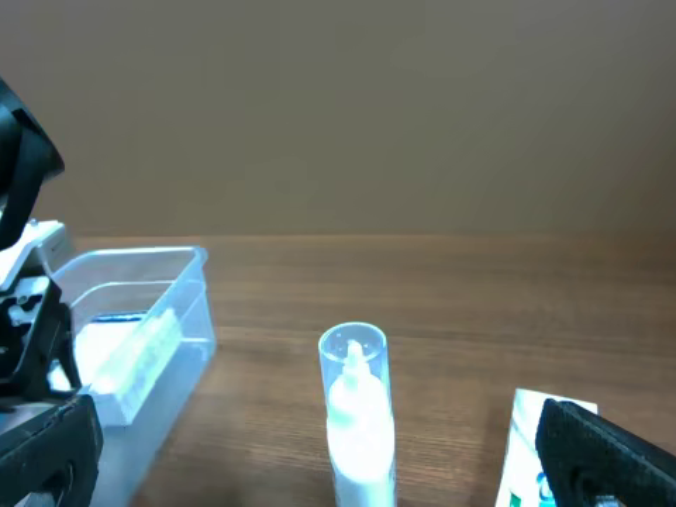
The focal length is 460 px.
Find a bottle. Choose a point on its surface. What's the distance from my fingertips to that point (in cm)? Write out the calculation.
Where the fingertips would meet: pixel (330, 419), depth ≈ 9.5 cm
Bottle: pixel (357, 410), depth ≈ 19.2 cm
Ahead = object depth − fingertip depth = 19.2 − 9.5 = 9.7 cm
Right of the fingertips ≈ 1.1 cm
Down from the fingertips ≈ 3.2 cm
Straight-line distance = √(ahead² + right² + down²) = √(9.7² + 1.1² + 3.2²) = 10.3 cm
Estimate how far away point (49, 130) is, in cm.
66.3
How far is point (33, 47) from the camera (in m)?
0.605
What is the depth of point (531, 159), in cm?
53.3
